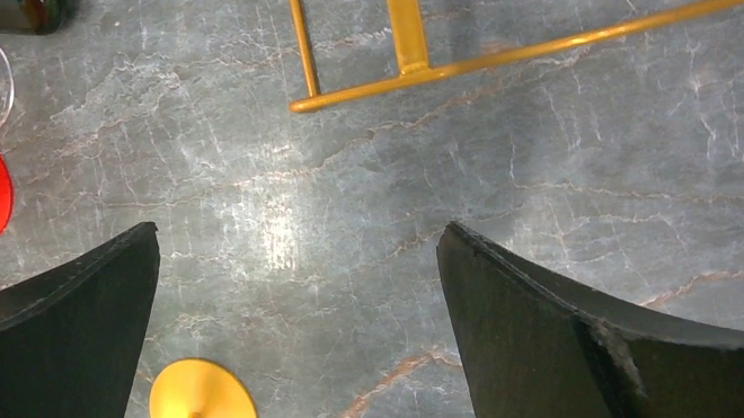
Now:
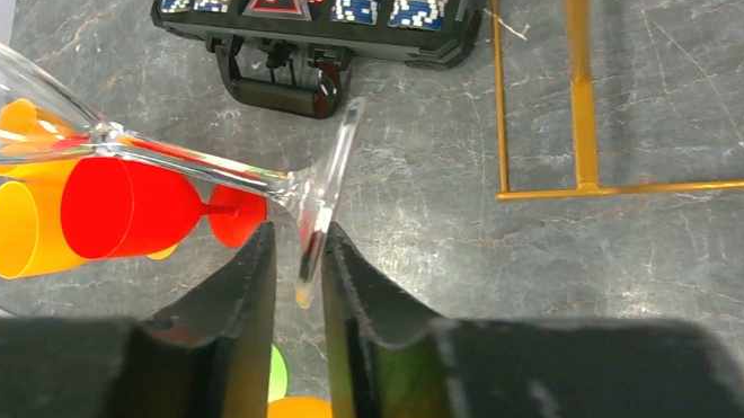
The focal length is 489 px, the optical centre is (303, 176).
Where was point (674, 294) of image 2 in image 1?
[544, 200]
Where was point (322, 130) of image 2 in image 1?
[58, 50]
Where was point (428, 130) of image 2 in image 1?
[200, 24]
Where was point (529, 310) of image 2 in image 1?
[371, 256]
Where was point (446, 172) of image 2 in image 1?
[235, 84]
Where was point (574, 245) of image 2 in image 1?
[414, 156]
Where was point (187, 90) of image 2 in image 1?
out of view
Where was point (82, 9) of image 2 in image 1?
out of view
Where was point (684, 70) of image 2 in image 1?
out of view
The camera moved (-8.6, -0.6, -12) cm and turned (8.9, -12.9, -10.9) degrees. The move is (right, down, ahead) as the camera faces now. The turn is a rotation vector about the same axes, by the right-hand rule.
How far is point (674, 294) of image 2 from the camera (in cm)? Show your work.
Same point in image 1: (544, 200)
Lens distortion: small
Corrected for the turn = (544, 200) rotated by (-8.9, 12.9, 10.9) degrees = (692, 353)
Shift in y = 353 − 294 = 59 px
Pixels from centre = 353 − 176 = 177 px
Depth = (focal length × move down − pixels from centre × move ahead) ÷ shift = (489 × (-0.6) − 177 × (-12)) ÷ 59 = (-293.4 − (-2124)) ÷ 59 = 1830.6 ÷ 59 = 31.0 cm
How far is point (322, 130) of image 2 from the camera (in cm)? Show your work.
Same point in image 1: (58, 50)
Lens distortion: small
Corrected for the turn = (58, 50) rotated by (-8.9, 12.9, 10.9) degrees = (206, 105)
Shift in x = 206 − 322 = -116 px
Pixels from centre = 206 − 303 = -97 px
Depth = (focal length × move right − pixels from centre × move ahead) ÷ shift = (489 × (-8.6) − (-97) × (-12)) ÷ (-116) = (-4205.4 − 1164) ÷ (-116) = -5369.4 ÷ (-116) = 46.3 cm
